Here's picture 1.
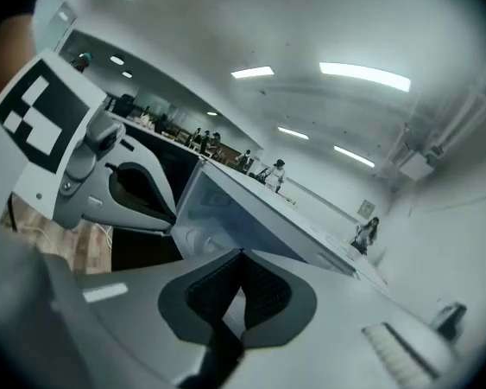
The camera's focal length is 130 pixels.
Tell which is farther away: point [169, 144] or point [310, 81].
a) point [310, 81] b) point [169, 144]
a
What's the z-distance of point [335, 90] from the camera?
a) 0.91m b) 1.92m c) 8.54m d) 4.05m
b
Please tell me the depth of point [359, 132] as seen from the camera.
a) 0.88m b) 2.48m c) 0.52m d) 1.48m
b
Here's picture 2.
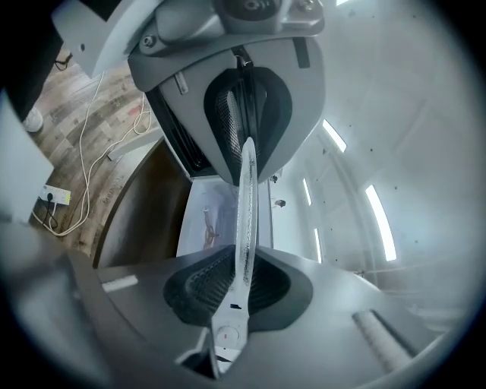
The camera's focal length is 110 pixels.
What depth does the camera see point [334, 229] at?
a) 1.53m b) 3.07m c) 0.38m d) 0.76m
b
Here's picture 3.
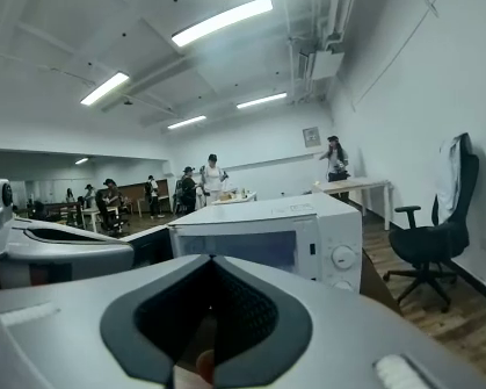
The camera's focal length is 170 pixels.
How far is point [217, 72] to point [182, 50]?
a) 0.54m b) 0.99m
b
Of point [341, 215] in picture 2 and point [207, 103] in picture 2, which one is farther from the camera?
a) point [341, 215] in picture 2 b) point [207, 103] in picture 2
a
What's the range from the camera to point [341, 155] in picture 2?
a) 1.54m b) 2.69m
b
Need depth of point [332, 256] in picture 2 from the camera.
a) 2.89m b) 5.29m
a
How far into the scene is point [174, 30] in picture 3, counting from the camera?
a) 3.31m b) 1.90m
b
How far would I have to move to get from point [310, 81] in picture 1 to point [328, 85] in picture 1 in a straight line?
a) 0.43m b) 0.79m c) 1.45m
a
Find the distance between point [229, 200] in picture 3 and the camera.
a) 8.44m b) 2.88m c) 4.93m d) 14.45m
b
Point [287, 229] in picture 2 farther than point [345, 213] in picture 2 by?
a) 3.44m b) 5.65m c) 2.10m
c
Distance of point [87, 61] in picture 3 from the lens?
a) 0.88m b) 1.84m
b
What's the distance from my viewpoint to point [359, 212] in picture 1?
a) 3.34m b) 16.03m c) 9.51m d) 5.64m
a
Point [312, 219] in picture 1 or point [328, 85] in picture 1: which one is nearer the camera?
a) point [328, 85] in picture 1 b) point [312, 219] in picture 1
a
